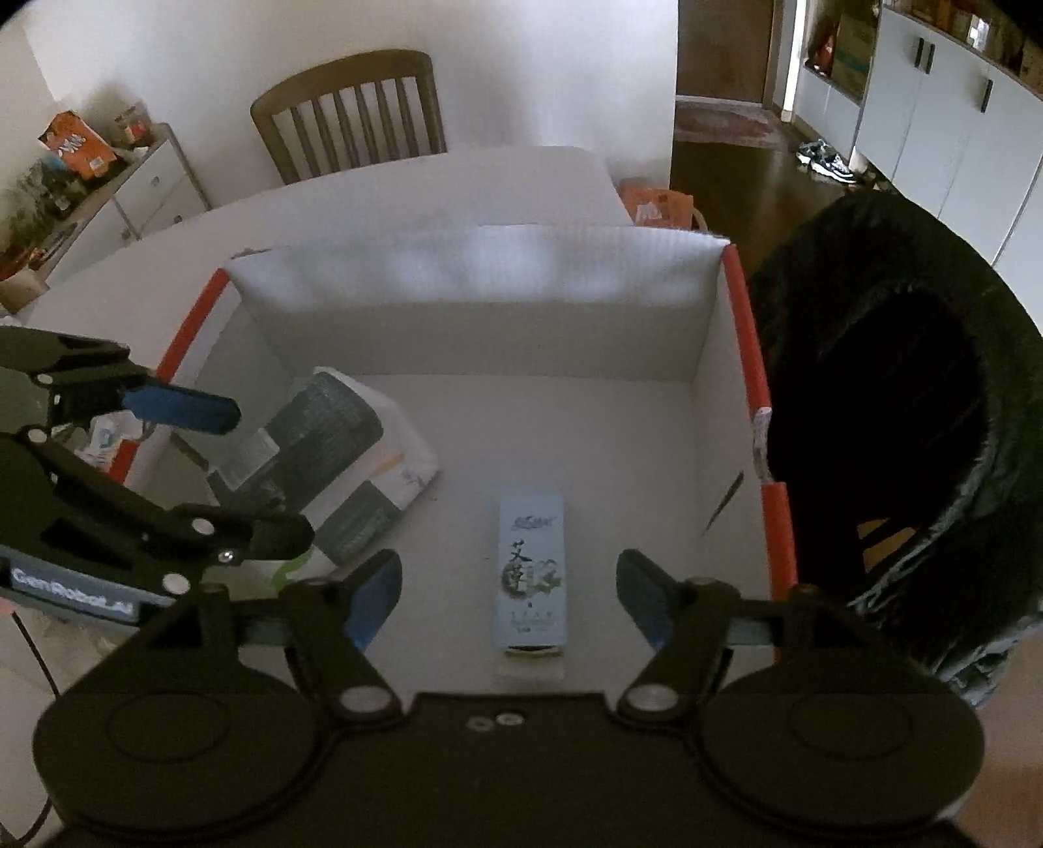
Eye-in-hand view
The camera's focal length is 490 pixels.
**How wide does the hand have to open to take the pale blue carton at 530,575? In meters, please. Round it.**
About 0.03 m across.

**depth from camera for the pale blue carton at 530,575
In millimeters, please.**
Estimated at 202 mm.

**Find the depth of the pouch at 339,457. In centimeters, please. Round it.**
Roughly 24 cm.

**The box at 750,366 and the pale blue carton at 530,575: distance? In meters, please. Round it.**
Approximately 0.12 m.

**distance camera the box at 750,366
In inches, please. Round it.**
Around 6 in.

